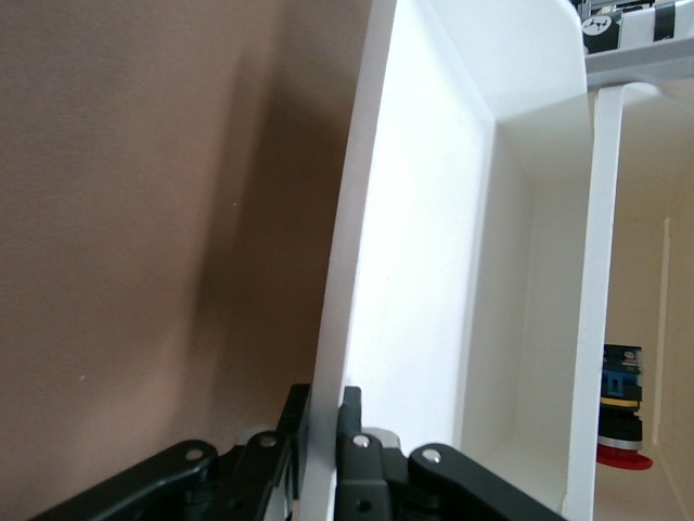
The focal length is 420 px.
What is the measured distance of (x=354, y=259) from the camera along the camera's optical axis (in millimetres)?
144

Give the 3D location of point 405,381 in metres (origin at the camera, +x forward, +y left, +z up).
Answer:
(0.227, -0.030, -0.063)

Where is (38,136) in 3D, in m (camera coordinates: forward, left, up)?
(0.130, 0.098, 0.040)

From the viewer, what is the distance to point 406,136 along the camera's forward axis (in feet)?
0.702

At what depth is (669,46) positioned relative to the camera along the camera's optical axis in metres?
0.223

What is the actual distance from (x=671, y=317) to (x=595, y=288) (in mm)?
308

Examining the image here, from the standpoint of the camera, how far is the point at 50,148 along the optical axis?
0.437ft

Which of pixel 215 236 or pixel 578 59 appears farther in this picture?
pixel 578 59

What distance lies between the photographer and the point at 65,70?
13.5 centimetres

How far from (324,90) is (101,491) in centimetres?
23.0

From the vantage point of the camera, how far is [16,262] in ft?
0.421

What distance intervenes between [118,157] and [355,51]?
0.621ft

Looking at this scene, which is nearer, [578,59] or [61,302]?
[61,302]

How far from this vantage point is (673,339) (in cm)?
44.1

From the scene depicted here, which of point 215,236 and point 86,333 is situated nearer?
point 86,333

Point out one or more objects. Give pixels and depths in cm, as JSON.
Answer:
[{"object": "white wall", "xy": [412, 261], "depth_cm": 22.8}]

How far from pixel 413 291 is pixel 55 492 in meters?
0.174

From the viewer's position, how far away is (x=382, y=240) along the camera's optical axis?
0.206m
